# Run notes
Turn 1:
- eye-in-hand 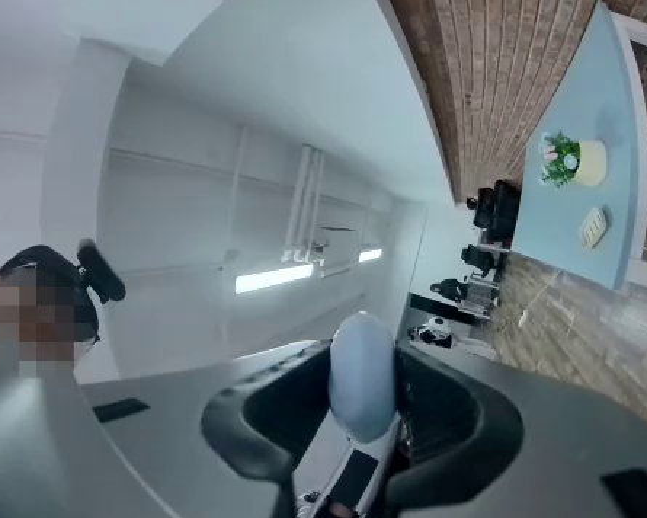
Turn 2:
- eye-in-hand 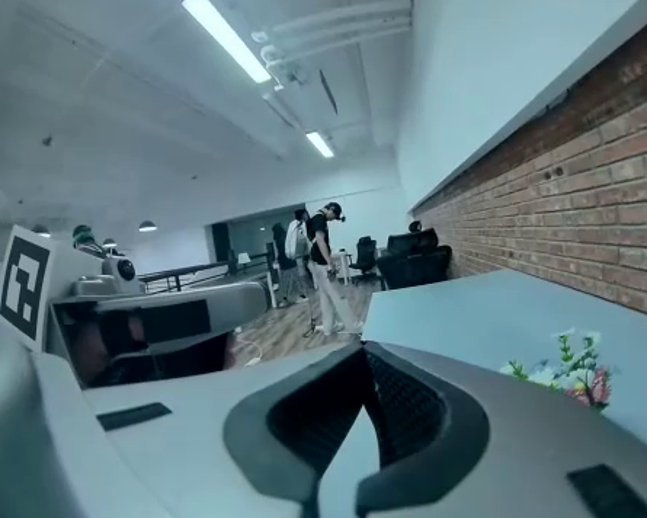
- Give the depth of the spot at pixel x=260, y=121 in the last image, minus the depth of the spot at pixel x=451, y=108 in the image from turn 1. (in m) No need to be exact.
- 2.5 m.
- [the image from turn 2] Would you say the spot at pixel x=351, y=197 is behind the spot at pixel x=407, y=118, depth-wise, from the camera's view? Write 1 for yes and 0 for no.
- 1
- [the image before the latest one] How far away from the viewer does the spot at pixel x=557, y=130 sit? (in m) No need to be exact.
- About 0.5 m.
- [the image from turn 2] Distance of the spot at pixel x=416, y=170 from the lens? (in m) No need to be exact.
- About 2.5 m.
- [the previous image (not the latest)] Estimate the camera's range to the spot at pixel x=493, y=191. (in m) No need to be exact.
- About 1.4 m.
